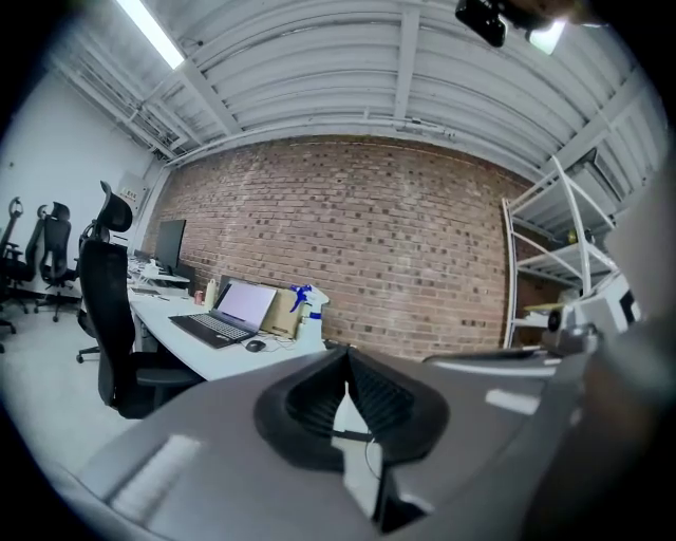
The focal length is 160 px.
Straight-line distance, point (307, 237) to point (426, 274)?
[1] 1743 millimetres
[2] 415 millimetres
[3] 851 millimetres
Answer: [3]
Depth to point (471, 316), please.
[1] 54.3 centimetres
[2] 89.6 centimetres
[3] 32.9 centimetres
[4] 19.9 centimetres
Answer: [2]
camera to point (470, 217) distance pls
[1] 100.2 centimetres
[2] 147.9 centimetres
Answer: [1]
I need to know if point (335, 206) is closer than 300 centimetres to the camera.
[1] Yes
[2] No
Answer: [1]
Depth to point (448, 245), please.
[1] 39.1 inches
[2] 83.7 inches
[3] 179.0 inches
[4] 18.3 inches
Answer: [1]
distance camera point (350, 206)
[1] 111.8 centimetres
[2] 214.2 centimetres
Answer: [1]
